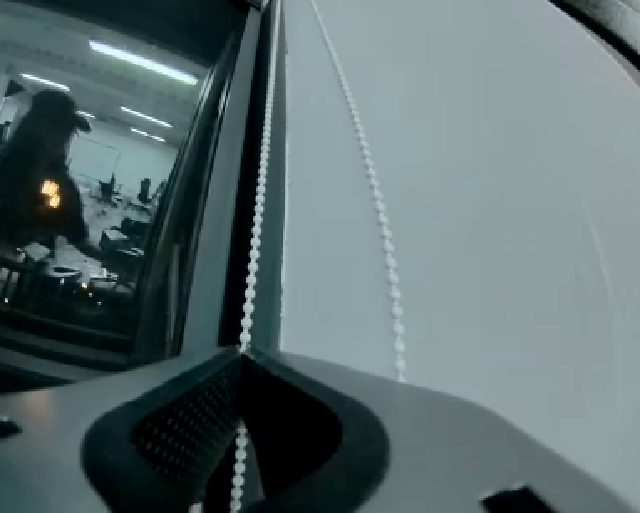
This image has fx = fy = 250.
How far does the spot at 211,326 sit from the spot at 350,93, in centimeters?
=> About 24.0 centimeters, straight-line.
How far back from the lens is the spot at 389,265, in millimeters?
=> Close to 164 millimeters.
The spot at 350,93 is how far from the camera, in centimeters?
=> Close to 21.6 centimeters.
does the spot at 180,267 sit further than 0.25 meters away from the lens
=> no
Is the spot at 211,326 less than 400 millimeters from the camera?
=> yes
